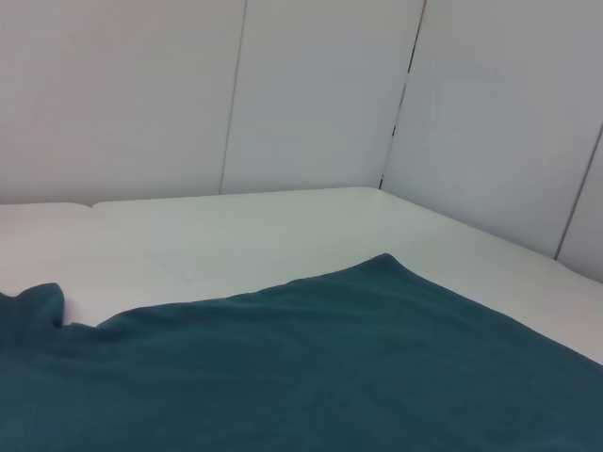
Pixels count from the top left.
### How far does the spot at (192, 359) sit from the spot at (205, 167) in centimeters? A rough figure will do.
51 cm

### Can you tell how far the spot at (375, 316) is from the camera in centimeters? A rough figure will do.
59 cm

### Tell me how far into the scene the spot at (388, 194) sits, measured from the camera. In centimeters, please. A rough figure will do.
116 cm

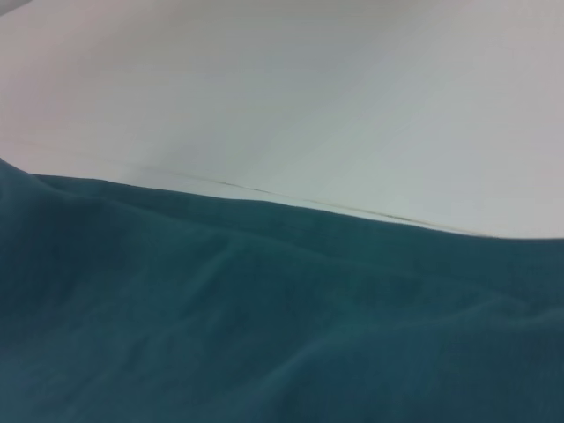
### How far does the spot at (502, 222) sit from the spot at (50, 239) in centimeters? A rough figure will do.
32 cm

### Can you tell how far the spot at (454, 309) is from the camera in centimeters? A rough figure will do.
31 cm

### Tell me how far into the scene the spot at (502, 222) sits, measured from the camera. In centimeters, please. A rough figure will do.
36 cm

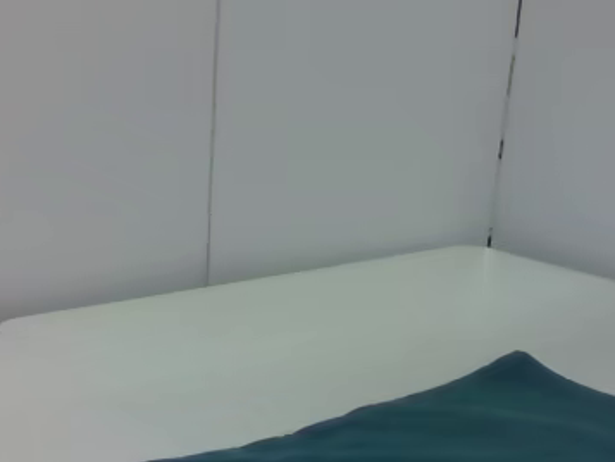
### How far does the spot at (448, 124) sit from the spot at (419, 49) in centimeters? A rough figure will do.
10 cm

### Can you tell how far the spot at (419, 49) is from the camera in centimeters? A rough figure will do.
108 cm

### Tell me how far into the scene the spot at (278, 411) sits, measured from the camera. In centimeters, please. A rough figure will do.
66 cm

